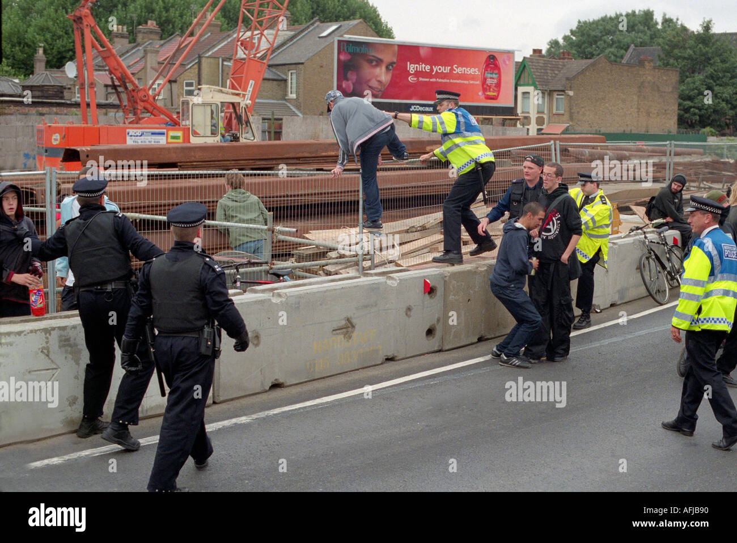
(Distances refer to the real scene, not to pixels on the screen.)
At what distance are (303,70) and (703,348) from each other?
54.1 meters

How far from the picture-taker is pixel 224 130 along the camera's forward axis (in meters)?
27.7

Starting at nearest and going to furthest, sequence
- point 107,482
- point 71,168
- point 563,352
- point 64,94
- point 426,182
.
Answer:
point 107,482
point 563,352
point 426,182
point 71,168
point 64,94

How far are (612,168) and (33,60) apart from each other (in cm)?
6816

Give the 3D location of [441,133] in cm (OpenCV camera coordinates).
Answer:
(89, -168, 1009)

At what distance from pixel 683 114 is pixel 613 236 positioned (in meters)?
63.9

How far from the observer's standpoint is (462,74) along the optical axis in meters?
44.8

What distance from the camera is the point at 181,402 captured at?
18.7 feet

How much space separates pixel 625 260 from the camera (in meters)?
12.9

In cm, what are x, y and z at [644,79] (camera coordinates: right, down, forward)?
(2237, -1556, 6719)

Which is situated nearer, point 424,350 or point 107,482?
point 107,482

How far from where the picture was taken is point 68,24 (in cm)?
7400

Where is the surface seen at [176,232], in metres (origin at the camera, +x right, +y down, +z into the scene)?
(-1.33, -0.27, 5.76)

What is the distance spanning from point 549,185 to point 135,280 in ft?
16.8

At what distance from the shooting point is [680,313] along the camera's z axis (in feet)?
22.3

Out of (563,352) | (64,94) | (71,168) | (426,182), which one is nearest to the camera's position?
(563,352)

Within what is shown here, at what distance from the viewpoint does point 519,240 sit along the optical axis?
910cm

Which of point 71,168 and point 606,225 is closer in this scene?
point 606,225

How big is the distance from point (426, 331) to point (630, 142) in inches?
480

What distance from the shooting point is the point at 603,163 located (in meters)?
16.9

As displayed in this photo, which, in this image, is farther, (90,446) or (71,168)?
(71,168)

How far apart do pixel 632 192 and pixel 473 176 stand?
320 inches

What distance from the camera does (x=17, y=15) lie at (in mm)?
76188
